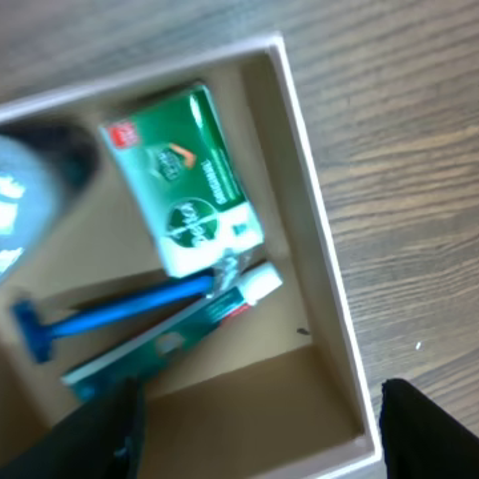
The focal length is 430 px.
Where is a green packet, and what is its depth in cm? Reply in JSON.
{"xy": [165, 144], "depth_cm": 21.3}
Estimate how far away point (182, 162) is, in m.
0.217
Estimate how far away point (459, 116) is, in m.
0.265
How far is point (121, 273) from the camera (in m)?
0.256
